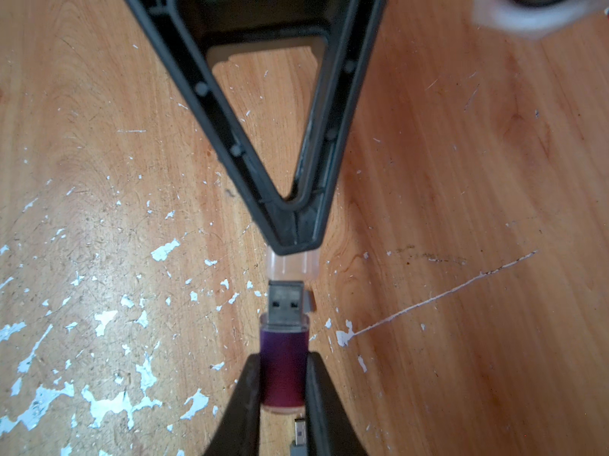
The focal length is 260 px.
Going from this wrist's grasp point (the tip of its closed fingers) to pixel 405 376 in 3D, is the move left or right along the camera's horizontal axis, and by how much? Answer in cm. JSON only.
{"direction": "right", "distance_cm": 7.8}

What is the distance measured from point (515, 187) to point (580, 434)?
17.9 centimetres

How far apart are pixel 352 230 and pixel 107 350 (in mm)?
189

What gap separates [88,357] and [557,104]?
44.9cm

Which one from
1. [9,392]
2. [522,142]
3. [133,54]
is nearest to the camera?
[9,392]

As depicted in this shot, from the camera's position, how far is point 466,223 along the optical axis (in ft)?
0.74

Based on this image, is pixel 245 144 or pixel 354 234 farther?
pixel 354 234

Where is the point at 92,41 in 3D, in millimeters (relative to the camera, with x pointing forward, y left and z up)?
(202, 182, 149)

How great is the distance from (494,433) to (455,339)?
6.2 cm

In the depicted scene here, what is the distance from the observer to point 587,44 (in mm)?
296

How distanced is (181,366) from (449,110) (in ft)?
0.98

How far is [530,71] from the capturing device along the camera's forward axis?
0.900ft

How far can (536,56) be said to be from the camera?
0.28 meters

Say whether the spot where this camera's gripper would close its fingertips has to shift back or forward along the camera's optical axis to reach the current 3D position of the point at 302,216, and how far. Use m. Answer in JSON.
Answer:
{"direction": "back", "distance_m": 0.017}

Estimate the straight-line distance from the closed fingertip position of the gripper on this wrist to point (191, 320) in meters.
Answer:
0.11

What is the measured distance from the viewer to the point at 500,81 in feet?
0.87

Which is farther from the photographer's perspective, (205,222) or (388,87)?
(388,87)

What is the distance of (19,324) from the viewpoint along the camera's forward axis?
15.5cm

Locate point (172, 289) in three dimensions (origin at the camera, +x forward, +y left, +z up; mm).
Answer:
(175, 94, -41)

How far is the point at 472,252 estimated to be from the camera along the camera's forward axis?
0.727 feet

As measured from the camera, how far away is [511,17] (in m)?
0.29

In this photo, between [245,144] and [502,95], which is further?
[502,95]

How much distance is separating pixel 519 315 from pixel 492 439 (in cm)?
8.7

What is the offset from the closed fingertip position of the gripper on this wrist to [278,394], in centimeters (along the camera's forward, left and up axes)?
(-0.3, 0.3, -0.7)

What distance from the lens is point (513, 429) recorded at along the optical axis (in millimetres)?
198

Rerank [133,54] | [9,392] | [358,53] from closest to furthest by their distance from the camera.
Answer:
[358,53], [9,392], [133,54]

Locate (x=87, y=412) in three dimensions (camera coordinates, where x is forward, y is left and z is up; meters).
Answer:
(0.153, 0.137, -0.109)
